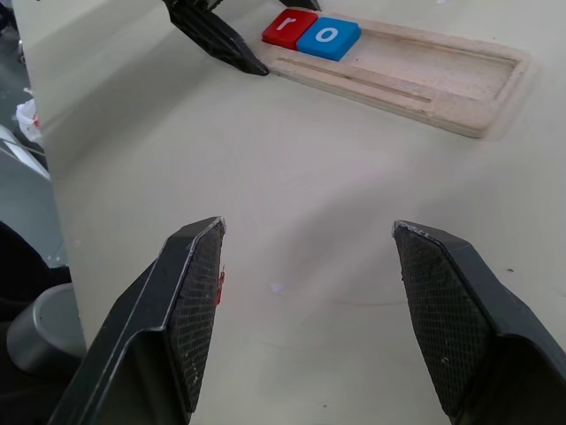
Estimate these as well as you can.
I want to know how far pixel 204,336 is from pixel 430,288.
a. 0.5 centimetres
b. 5.1 centimetres
c. 1.1 centimetres
d. 2.4 centimetres
b
Could you tell me how far apart pixel 72,187 and pixel 187,69 really are?
a. 17.7 centimetres
b. 12.0 centimetres
b
How far is pixel 430,288 from me, looking through this camera?
a. 54.6 centimetres
b. 28.5 centimetres
c. 14.9 centimetres
d. 7.8 centimetres
d
Distance of pixel 146,108 from the lens?
a. 25.9 centimetres
b. 13.2 centimetres
a
does pixel 416,305 sit closer to the lens than pixel 187,69 does
a. No
b. Yes
b
Depth reading at pixel 204,336?
a. 7.7 centimetres
b. 5.2 centimetres
a
Pixel 72,187 vs pixel 534,88: is the first one farther from the camera?
a. No
b. Yes
b
Any idea how far pixel 146,108 is from pixel 416,305?
a. 52.0 centimetres
b. 23.9 centimetres
b
